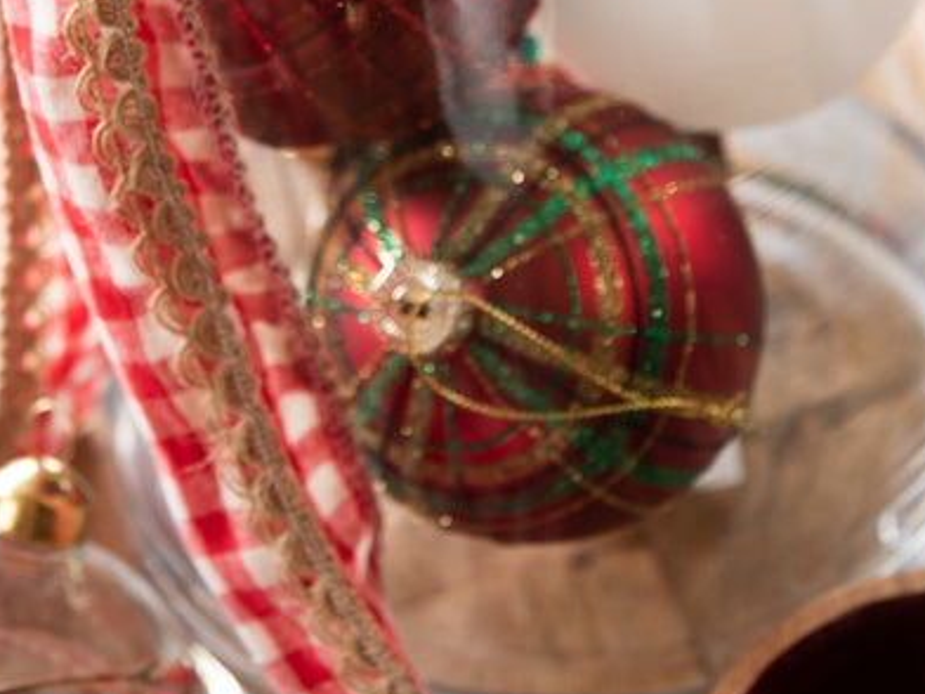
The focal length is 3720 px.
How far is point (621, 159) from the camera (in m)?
0.604
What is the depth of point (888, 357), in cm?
68.8
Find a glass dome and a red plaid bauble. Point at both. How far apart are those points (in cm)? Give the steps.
Glass dome: at (673, 69), depth: about 61.3 cm
Red plaid bauble: at (541, 315), depth: about 59.6 cm
Offset across the image: about 4.5 cm
Depth offset = 61.3 - 59.6 = 1.7 cm
Distance = sqrt(offset across the image^2 + depth offset^2) = sqrt(4.5^2 + 1.7^2) = 4.8 cm
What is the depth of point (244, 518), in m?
0.572
